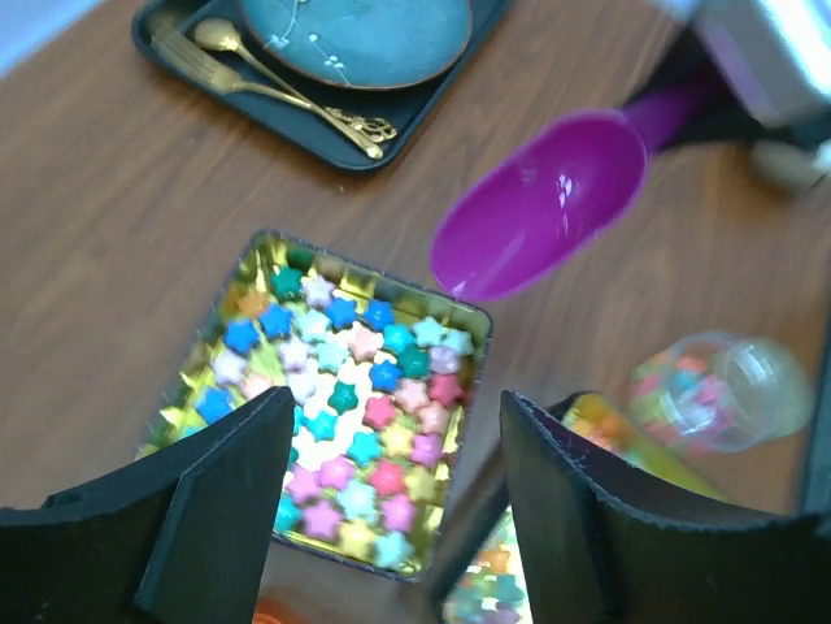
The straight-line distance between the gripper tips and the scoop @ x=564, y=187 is 0.163 meters.
